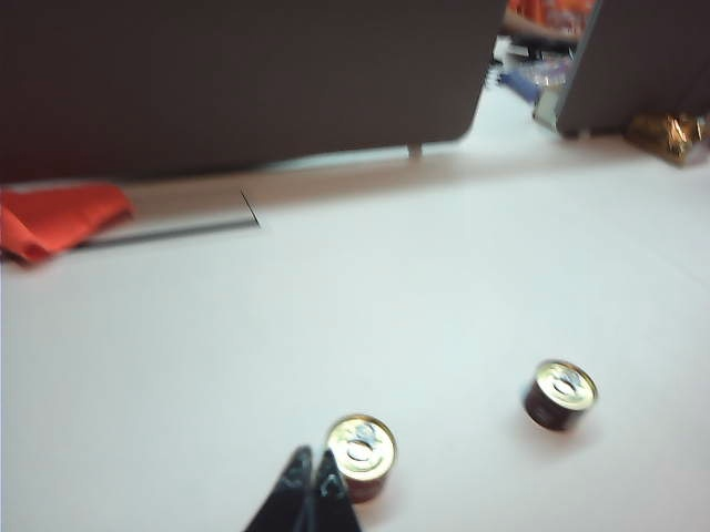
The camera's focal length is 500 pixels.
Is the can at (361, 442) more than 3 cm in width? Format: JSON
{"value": true}
